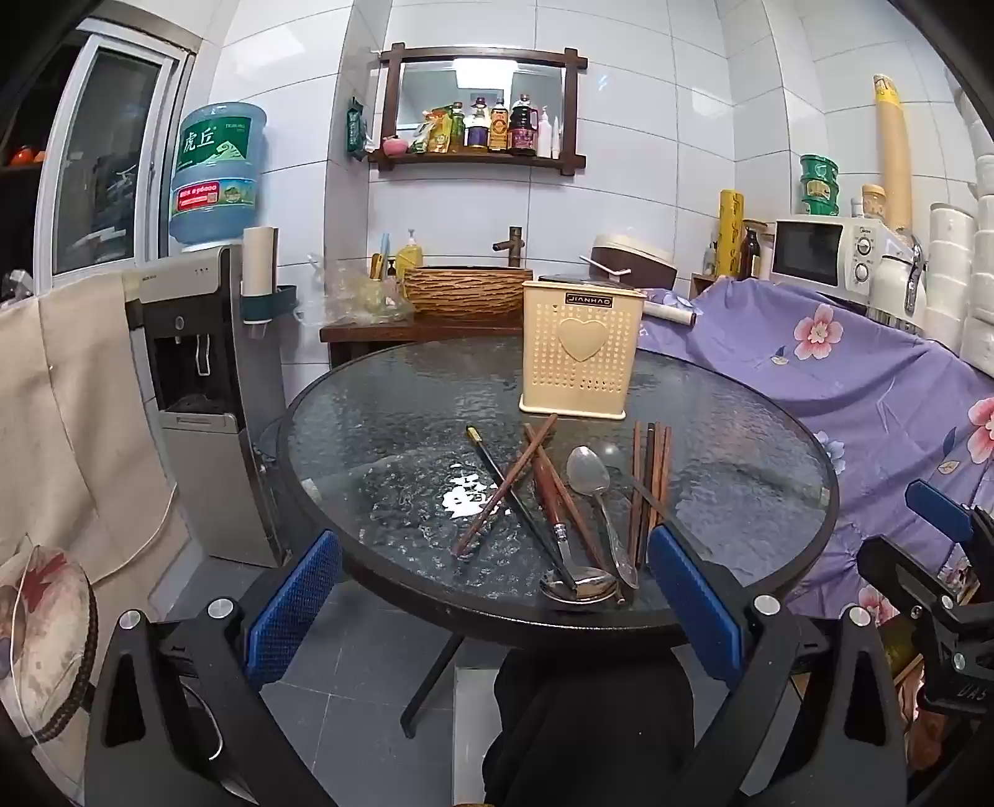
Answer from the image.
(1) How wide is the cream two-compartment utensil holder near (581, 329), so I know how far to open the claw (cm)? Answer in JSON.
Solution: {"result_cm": 13.1}
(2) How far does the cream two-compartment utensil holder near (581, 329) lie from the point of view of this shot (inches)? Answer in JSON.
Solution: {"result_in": 16.4}
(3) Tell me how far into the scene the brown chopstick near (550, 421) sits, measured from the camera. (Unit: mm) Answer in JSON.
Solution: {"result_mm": 415}
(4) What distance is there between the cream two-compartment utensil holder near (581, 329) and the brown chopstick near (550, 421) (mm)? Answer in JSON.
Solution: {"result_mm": 111}
